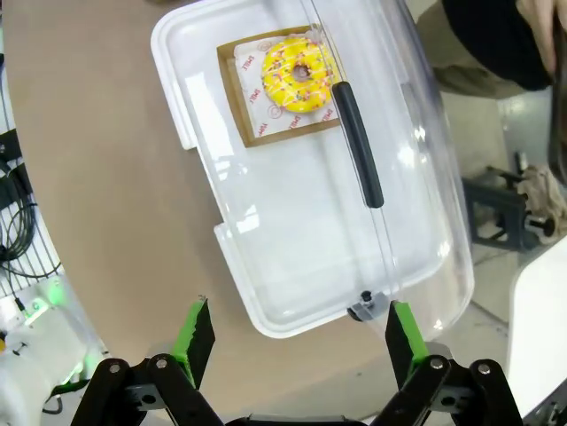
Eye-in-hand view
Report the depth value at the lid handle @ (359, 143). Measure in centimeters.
21.4 centimeters

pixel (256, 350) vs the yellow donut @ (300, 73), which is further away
pixel (256, 350)

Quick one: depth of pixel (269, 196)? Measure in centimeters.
40.5 centimeters

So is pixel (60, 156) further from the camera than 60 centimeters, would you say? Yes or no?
no

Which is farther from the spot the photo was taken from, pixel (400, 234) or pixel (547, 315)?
pixel (547, 315)

